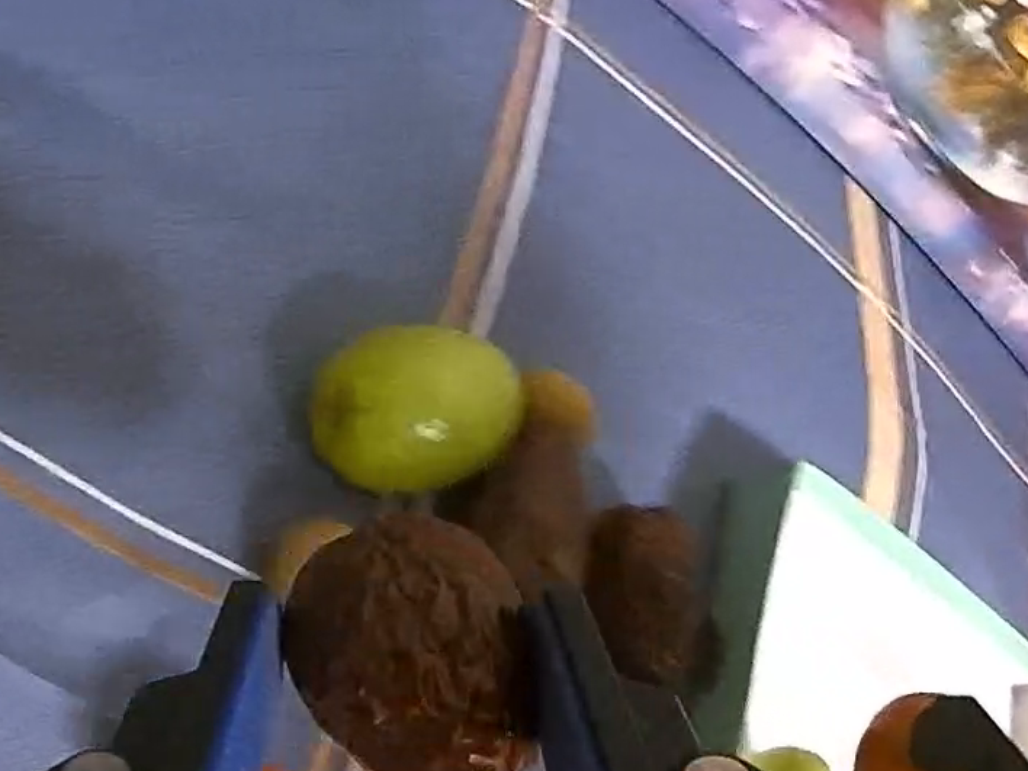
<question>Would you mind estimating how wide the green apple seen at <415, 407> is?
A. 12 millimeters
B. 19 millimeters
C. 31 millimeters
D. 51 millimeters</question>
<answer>D.</answer>
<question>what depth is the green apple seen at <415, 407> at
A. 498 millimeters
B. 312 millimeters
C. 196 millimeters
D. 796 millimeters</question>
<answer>C.</answer>
